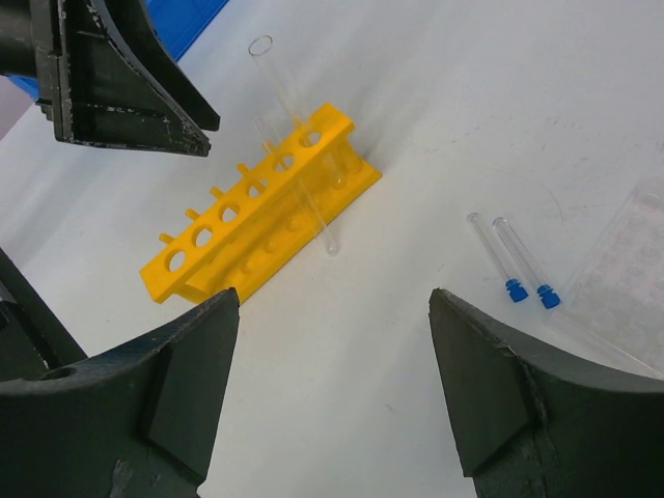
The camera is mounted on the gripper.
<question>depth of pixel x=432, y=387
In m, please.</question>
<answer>About 0.329 metres.</answer>
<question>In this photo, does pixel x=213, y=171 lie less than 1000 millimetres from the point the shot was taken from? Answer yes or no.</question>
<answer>Yes.</answer>
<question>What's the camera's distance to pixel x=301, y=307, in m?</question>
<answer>About 0.398 metres.</answer>
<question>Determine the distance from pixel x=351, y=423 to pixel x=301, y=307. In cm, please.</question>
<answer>About 11.7 centimetres.</answer>
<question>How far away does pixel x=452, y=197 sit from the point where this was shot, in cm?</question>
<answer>About 38.8 centimetres.</answer>
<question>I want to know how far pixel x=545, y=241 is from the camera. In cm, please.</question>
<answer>About 34.3 centimetres.</answer>
